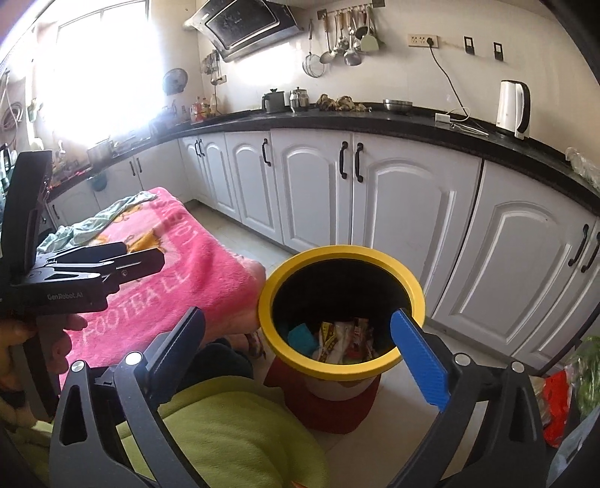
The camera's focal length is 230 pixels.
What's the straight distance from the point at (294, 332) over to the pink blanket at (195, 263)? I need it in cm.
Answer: roughly 24.1 cm
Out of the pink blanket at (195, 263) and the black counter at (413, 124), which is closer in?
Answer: The pink blanket is closest.
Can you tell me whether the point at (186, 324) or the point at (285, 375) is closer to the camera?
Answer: Should be the point at (186, 324).
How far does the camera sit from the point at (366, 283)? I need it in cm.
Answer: Somewhere near 46.0 cm.
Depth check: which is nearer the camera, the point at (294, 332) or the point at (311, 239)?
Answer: The closer one is the point at (294, 332).
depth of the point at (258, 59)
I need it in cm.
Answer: The camera is 130.3 cm from the point at (258, 59).
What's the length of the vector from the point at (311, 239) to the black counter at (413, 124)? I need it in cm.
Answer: Looks like 66.7 cm.
